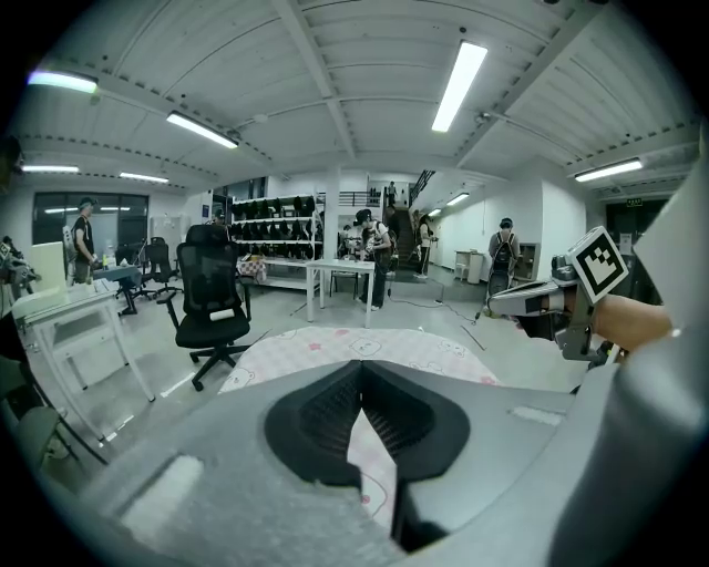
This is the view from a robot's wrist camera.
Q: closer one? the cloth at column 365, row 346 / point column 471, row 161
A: The cloth at column 365, row 346.
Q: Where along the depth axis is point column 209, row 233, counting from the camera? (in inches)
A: 42.1 in.
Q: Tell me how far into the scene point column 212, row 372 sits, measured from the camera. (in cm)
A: 98.0 cm.
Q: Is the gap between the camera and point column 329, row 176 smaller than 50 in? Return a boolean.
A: False
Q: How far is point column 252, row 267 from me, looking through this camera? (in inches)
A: 103.6 in.
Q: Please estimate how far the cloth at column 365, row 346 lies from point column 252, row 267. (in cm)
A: 288.3 cm.
